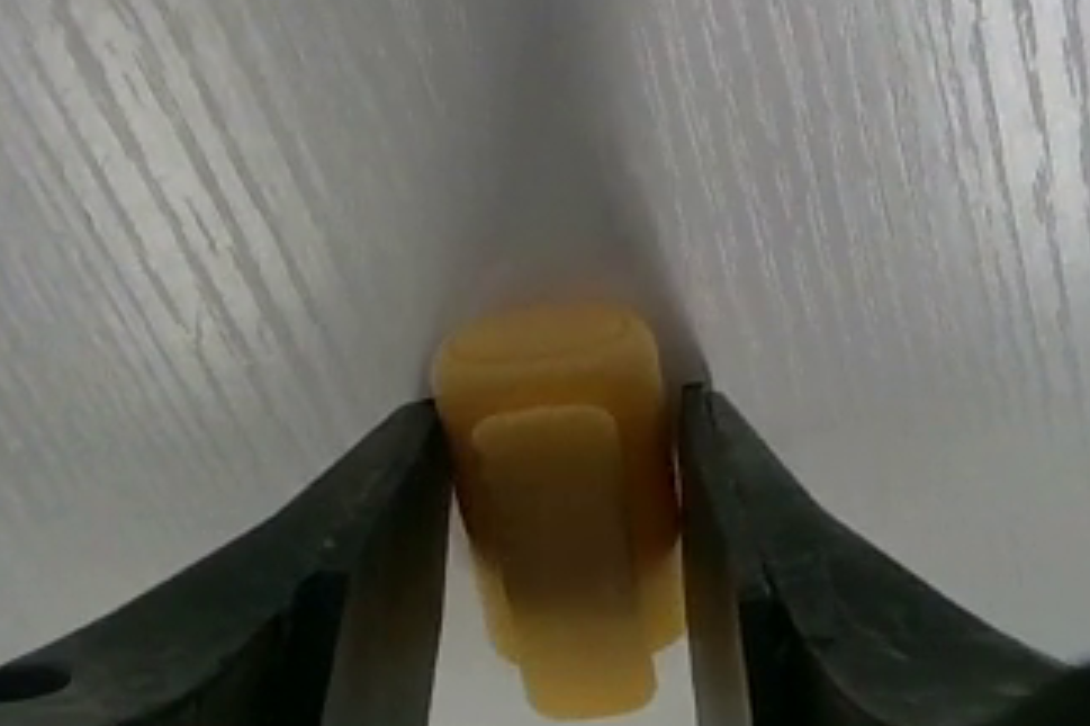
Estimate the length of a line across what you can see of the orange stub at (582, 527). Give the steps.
Physical size ≈ 4.6 cm
Edge pixels: (530, 308), (625, 709)
Apparent size = √((625 - 530)² + (709 - 308)²) = 412 px
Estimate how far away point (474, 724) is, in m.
0.171
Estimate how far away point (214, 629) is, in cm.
8.3
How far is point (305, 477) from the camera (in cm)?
15.3
